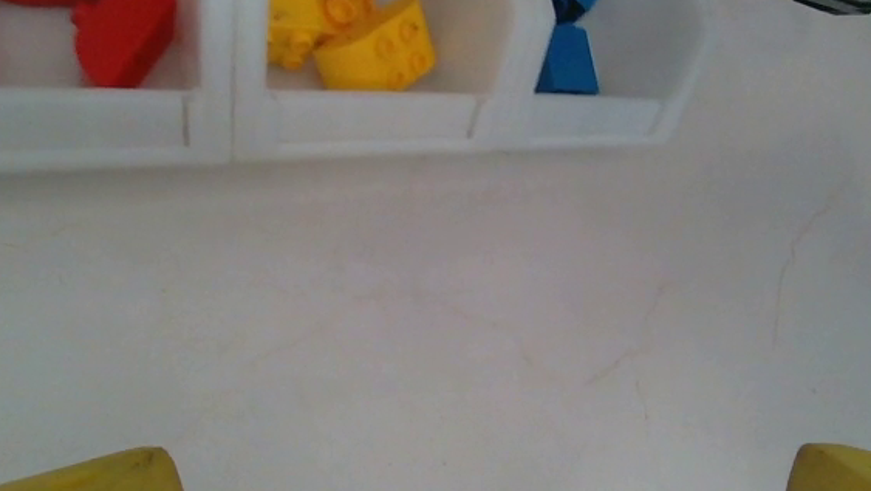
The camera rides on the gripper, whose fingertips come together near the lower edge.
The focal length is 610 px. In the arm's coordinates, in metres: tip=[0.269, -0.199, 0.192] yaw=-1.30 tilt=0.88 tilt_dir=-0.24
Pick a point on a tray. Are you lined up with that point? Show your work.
Tray: pixel (364, 121)
Where the gripper would land if lowered straight down: (258, 454)
Gap right in the picture: about 0.023 m
Gap up in the picture: about 0.131 m
Picture right, in the arm's axes = (cos(yaw), sin(yaw)) = (cos(-1.30), sin(-1.30)) = (0.267, -0.964)
Picture up, in the arm's axes = (-sin(yaw), cos(yaw)) = (0.964, 0.267)
Move = gap right * picture right + gap up * picture up = 0.023 * (0.267, -0.964) + 0.131 * (0.964, 0.267) = (0.132, 0.013) m
Target = tip + move = (0.269, -0.199) + (0.132, 0.013) = (0.401, -0.186) m
Length of the move = sqrt(0.132^2 + 0.013^2) = 0.133 m
Lined up (within 0.02 m)? 0.133 >= 0.02, so no
